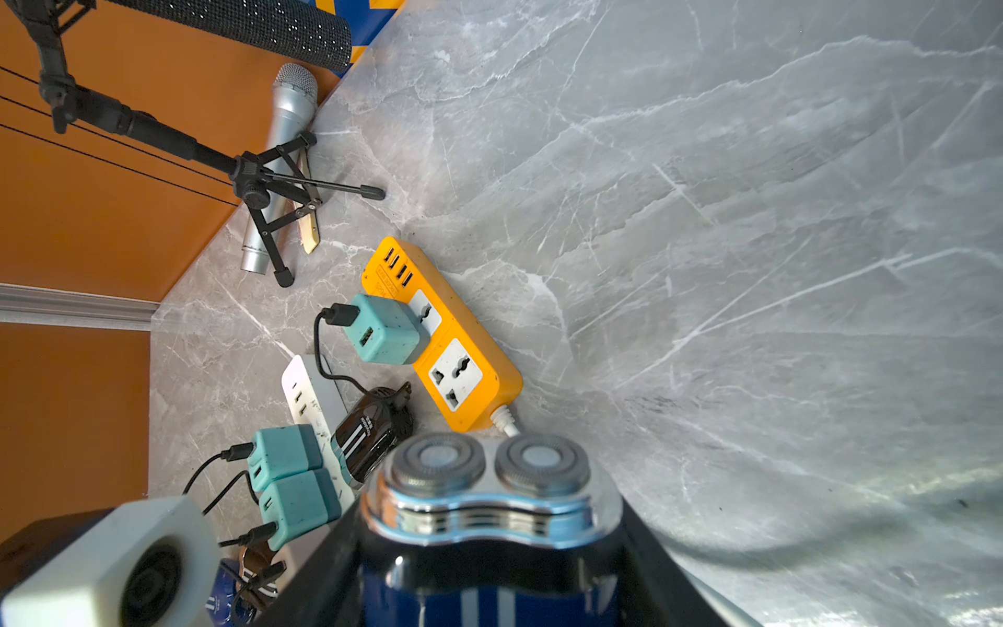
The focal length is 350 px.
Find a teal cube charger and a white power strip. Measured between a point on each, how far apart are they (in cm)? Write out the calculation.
Teal cube charger: at (287, 449), depth ~ 28.7 cm
White power strip: at (311, 393), depth ~ 32.6 cm
Difference across the image ~ 3.4 cm
Depth difference = 32.6 - 28.7 = 3.9 cm
Straight-line distance = sqrt(difference across the image**2 + depth difference**2) = sqrt(3.4**2 + 3.9**2) = 5.2 cm
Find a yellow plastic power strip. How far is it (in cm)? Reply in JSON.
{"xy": [471, 380], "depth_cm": 22.7}
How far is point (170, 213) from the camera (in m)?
0.547
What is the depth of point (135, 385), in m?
0.636
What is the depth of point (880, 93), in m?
0.165
